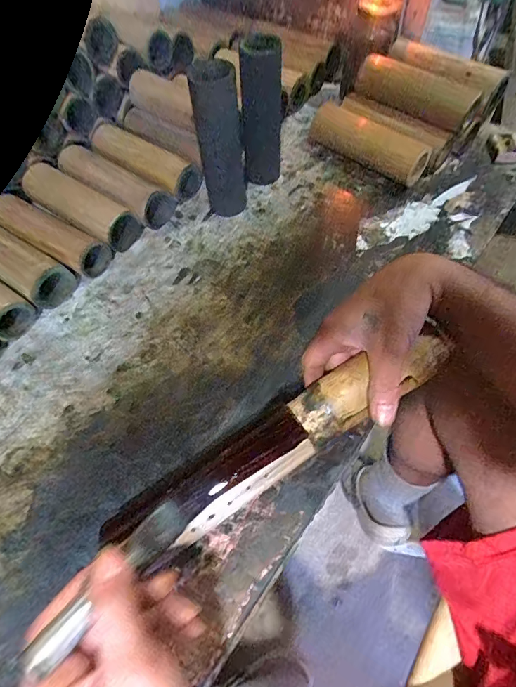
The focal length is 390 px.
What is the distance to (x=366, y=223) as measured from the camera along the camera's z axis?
0.534 m

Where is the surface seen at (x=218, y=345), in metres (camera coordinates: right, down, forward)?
(-0.044, 0.002, 0.448)

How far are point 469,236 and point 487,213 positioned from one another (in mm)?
57

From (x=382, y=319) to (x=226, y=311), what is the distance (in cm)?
21.5

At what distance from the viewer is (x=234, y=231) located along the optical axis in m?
0.543

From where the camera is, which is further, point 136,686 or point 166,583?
point 166,583

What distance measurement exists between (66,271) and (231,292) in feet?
0.651

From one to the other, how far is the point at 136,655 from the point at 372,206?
0.539m

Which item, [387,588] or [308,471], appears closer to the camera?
[308,471]

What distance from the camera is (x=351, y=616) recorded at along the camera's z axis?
74.3 cm

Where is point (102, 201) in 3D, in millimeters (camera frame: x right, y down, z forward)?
(-203, -185, 513)

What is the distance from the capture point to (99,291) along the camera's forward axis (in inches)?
19.64

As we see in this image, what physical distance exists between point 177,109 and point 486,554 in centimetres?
65.2

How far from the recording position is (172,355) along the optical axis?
0.443 m

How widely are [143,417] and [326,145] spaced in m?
0.486

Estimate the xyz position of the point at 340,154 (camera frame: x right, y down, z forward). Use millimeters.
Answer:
(126, -288, 600)

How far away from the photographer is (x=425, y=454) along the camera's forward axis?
19.78 inches

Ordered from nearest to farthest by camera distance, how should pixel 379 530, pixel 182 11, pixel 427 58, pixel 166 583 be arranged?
pixel 166 583, pixel 427 58, pixel 379 530, pixel 182 11

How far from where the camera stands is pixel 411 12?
61.6 cm

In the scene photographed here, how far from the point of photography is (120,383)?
428 millimetres

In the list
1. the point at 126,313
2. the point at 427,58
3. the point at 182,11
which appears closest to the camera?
the point at 126,313

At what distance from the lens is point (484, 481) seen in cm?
37.0
